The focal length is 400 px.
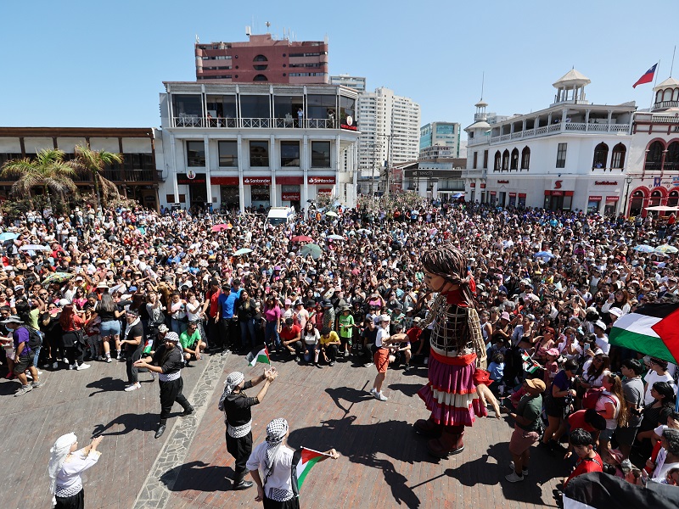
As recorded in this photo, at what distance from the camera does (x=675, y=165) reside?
33.5 metres

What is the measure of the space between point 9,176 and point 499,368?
34.8 meters

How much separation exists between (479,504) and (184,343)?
6.21m

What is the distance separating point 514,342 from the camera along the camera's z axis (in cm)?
806

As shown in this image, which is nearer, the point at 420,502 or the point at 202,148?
the point at 420,502

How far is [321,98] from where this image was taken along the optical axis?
1274 inches

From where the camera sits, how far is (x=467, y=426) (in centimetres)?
564

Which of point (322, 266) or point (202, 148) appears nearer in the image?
point (322, 266)

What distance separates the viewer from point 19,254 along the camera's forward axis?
13866 millimetres

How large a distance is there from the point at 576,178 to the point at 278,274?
98.7 feet

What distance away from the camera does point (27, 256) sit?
13468 mm

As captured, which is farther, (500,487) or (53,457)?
(500,487)

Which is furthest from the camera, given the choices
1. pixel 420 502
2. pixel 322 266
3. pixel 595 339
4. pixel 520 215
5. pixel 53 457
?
pixel 520 215

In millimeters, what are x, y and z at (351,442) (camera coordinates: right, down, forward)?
(182, 2822, 5972)

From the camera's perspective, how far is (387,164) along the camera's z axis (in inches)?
1471

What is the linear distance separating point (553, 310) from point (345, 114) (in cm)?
2867

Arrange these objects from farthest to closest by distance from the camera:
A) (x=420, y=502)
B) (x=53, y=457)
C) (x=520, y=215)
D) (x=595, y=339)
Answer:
(x=520, y=215) → (x=595, y=339) → (x=420, y=502) → (x=53, y=457)

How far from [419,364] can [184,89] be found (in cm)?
3020

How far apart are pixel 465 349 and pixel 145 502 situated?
4425mm

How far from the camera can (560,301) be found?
954cm

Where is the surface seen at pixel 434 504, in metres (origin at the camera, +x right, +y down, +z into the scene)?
(1.13, 3.00, 4.79)

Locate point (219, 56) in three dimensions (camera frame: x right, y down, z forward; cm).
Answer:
(-2154, -3548, 7091)

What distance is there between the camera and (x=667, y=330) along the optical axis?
5.08 meters
